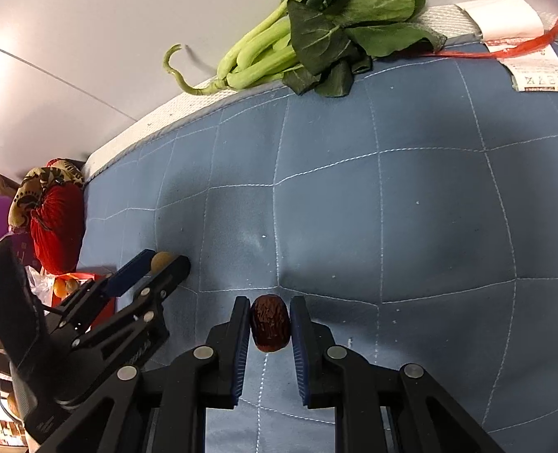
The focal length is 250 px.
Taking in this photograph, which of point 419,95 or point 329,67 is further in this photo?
point 329,67

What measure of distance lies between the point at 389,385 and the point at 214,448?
15.6 cm

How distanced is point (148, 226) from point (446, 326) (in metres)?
0.247

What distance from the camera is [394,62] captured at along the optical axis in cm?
13.3

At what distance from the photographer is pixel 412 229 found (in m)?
0.110

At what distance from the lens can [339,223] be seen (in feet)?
0.433

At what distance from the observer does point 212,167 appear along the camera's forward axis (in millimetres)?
196

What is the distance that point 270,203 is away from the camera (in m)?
0.159

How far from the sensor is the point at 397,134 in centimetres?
12.4

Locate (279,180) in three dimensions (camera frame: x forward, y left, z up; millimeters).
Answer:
(160, 0, 29)

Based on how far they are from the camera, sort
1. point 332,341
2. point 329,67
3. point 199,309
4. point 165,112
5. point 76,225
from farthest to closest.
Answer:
1. point 76,225
2. point 165,112
3. point 199,309
4. point 329,67
5. point 332,341

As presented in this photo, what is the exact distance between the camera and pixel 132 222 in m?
0.241

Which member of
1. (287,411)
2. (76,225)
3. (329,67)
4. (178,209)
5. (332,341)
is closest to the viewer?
(332,341)

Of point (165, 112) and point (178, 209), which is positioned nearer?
point (178, 209)

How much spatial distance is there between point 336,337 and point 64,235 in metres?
0.429

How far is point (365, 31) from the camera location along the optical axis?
121mm

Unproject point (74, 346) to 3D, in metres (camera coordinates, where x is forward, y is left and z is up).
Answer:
(0.104, 0.125, -0.072)

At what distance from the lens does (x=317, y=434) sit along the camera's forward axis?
0.104 meters

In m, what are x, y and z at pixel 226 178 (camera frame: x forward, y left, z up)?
(0.184, 0.039, 0.036)

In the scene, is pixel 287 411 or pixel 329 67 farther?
pixel 329 67

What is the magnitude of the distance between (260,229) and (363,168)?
0.072 metres

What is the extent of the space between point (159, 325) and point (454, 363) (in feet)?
0.505

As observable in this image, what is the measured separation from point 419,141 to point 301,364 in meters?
0.121
